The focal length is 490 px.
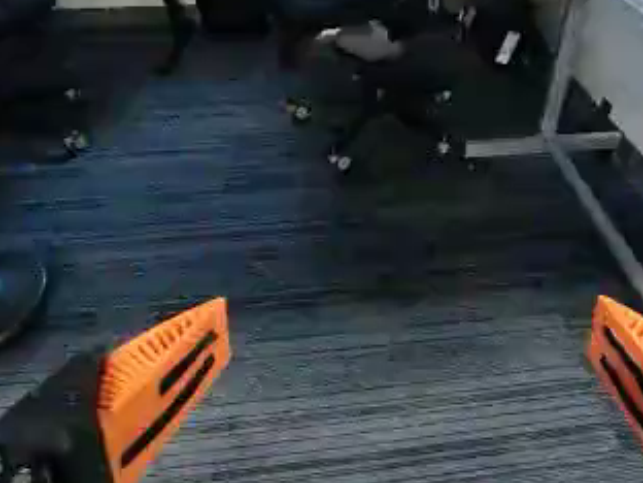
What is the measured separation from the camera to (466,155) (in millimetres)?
1566

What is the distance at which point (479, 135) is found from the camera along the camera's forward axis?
5.703 ft

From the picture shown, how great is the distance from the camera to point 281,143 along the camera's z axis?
1.80 metres

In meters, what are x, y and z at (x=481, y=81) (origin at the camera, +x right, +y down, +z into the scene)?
(0.693, -0.696, 2.028)

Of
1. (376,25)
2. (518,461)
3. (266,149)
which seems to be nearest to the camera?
(518,461)

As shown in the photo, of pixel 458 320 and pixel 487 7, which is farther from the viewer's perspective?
pixel 487 7

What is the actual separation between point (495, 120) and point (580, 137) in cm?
36.1

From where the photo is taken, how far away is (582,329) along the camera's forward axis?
1.14 m

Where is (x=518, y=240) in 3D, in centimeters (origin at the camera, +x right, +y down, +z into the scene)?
(56.4, -0.1, 135.7)

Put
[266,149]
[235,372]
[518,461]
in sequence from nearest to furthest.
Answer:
[518,461], [235,372], [266,149]

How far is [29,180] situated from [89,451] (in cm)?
184.9

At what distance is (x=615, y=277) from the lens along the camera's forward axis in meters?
1.23

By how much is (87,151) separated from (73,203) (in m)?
0.29

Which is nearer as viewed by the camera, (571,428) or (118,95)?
(571,428)

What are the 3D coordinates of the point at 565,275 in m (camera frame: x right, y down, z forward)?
(0.652, 0.094, 1.252)

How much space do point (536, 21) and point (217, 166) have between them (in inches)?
63.71

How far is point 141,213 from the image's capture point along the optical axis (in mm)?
1578

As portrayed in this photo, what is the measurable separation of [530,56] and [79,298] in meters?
2.00

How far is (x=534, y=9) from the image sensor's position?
81.16 inches

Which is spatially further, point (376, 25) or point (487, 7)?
point (487, 7)

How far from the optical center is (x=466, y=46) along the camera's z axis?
229.0cm

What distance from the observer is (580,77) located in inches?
70.18

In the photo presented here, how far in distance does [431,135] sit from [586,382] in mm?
962
